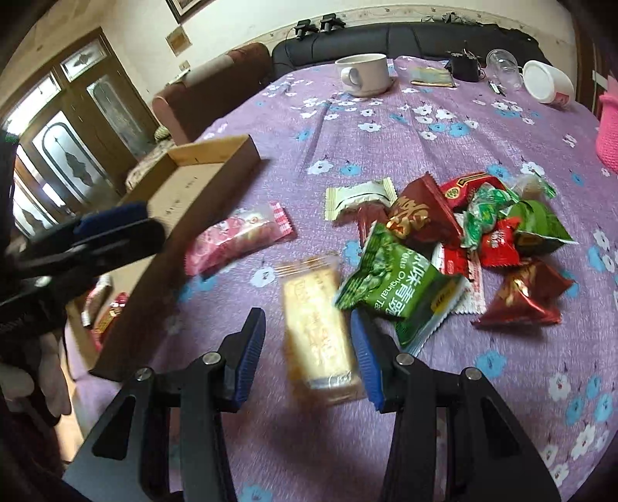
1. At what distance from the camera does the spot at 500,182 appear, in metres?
About 0.125 metres
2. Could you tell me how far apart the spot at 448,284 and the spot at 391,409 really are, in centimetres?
About 6.8 centimetres
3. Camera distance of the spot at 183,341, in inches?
About 6.1 inches
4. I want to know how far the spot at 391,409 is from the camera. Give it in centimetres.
About 6.2 centimetres
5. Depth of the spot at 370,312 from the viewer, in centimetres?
About 12.0 centimetres
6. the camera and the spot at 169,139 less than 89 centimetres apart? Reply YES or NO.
NO
